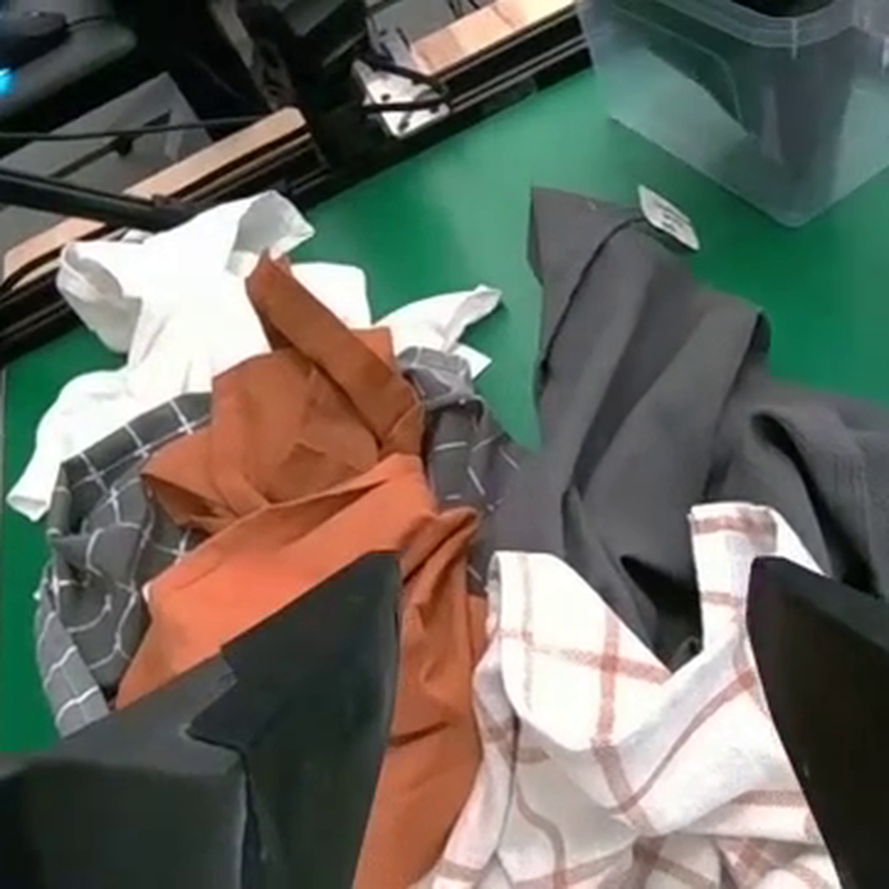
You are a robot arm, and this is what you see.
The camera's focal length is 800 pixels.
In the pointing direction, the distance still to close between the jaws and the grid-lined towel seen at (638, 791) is thirteen centimetres.
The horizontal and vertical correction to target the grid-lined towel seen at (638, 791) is four centimetres to the right and sixteen centimetres down.
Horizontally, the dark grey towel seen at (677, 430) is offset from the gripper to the right.
